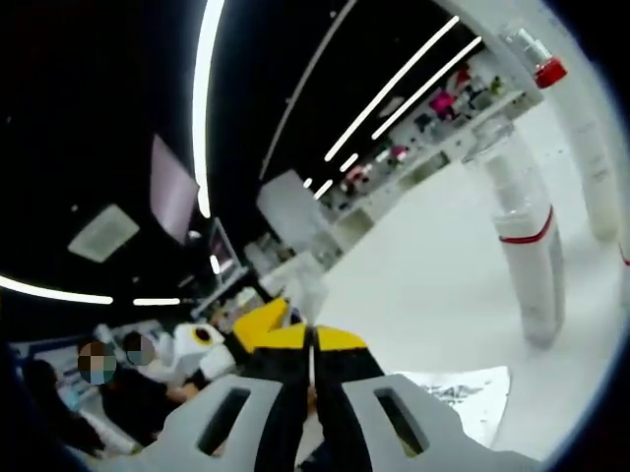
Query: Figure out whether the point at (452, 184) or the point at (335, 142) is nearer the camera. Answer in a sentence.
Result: Of the point at (335, 142) and the point at (452, 184), the one in front from the camera's view is the point at (452, 184).
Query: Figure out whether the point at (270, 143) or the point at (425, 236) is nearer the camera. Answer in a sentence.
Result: Of the point at (425, 236) and the point at (270, 143), the one in front from the camera's view is the point at (425, 236).
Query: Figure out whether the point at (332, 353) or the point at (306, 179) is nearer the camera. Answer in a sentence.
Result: Of the point at (306, 179) and the point at (332, 353), the one in front from the camera's view is the point at (332, 353).
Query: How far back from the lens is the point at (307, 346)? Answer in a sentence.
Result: In this image, the depth of the point at (307, 346) is roughly 0.092 m.
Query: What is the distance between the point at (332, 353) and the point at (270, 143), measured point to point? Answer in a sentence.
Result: The distance of the point at (332, 353) from the point at (270, 143) is about 3.939 m.
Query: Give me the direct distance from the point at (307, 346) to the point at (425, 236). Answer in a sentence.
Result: The point at (307, 346) and the point at (425, 236) sit about 0.351 m from each other.
